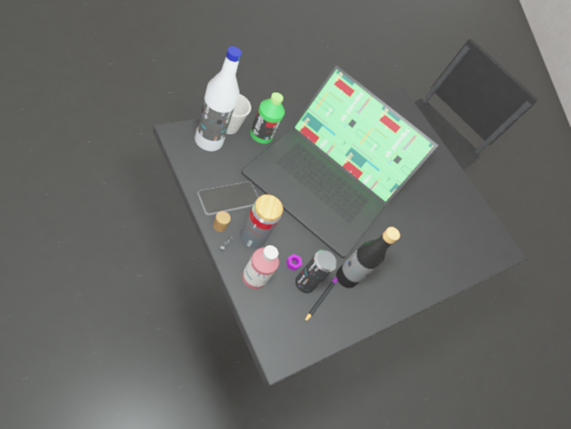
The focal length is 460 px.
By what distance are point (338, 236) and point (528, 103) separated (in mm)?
1400

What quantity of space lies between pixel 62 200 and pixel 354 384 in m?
1.494

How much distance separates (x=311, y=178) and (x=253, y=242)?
0.953ft

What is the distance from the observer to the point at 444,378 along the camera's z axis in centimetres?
215.5

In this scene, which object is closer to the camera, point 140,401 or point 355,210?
point 355,210

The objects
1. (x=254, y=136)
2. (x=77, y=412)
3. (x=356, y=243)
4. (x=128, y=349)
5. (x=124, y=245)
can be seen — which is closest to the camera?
(x=356, y=243)

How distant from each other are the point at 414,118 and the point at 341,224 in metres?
0.584

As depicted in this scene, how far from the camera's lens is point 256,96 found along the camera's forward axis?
8.920 feet

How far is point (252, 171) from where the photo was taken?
1.223 metres

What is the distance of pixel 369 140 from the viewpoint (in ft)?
4.230

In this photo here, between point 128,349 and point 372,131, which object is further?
point 128,349

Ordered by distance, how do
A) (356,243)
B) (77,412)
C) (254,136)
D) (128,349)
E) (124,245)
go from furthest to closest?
(124,245) → (128,349) → (77,412) → (254,136) → (356,243)

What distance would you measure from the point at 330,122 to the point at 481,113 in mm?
1275

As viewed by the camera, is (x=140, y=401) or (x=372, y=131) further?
(x=140, y=401)

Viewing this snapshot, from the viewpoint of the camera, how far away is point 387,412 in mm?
1981

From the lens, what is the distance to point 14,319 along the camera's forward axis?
1.704 m

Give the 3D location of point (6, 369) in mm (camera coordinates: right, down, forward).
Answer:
(-976, 542, 1616)

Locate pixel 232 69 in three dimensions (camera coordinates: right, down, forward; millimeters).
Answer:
(-118, -323, 1028)

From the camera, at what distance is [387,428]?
194.5 centimetres

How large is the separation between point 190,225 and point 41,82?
3.439 ft

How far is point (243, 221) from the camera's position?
1.148m

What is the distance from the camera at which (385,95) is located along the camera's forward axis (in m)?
1.599

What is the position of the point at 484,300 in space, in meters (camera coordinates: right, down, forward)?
(1.064, 0.462, 2.474)
